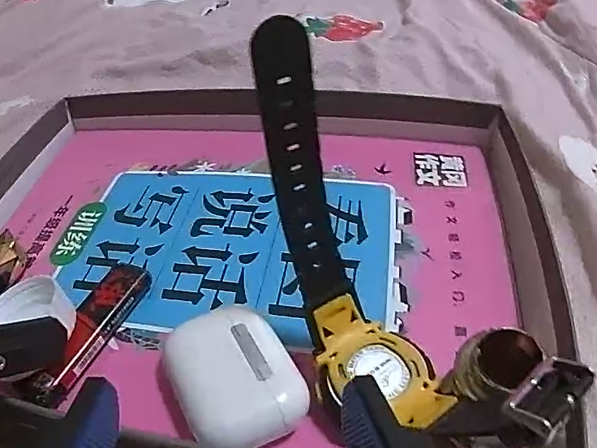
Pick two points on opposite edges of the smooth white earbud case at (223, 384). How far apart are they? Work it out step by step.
Physical size ≈ 4.4 cm
Opposite edges: (178, 405), (290, 354)
Size in pixels = √((290 - 178)² + (405 - 354)²) = 123 px
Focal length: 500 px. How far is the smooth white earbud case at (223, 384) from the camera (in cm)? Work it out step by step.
Distance from the camera = focal length · physical size / size in pixels = 500 · 4.4 / 123 = 17.9 cm
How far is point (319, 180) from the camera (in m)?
0.16
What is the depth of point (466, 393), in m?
0.14
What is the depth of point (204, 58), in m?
0.40
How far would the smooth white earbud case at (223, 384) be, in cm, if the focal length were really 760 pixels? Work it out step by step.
Distance from the camera = focal length · physical size / size in pixels = 760 · 4.4 / 123 = 27.2 cm
